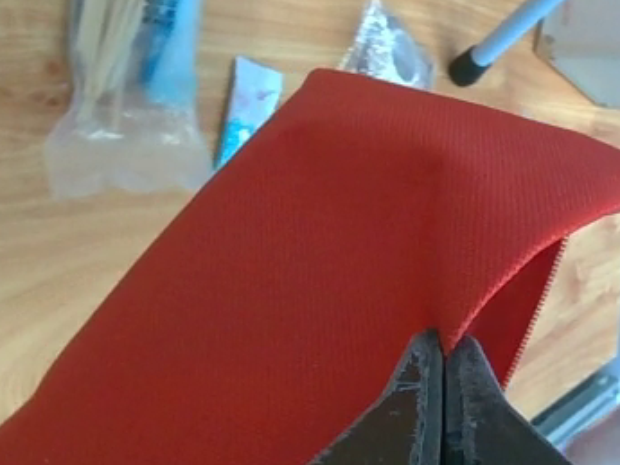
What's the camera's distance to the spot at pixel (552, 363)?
~69.7 cm.
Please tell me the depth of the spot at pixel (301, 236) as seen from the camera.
~17.9 cm.
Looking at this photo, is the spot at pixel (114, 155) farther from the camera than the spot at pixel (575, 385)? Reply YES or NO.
NO.
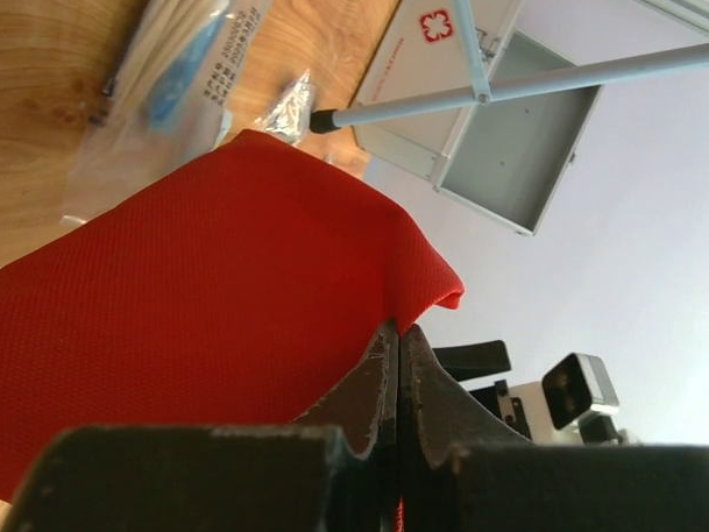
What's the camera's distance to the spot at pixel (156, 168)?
~23.5 cm.
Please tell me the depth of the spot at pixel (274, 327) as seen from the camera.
~15.5 cm.
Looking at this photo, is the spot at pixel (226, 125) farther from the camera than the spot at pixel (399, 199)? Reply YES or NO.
NO.
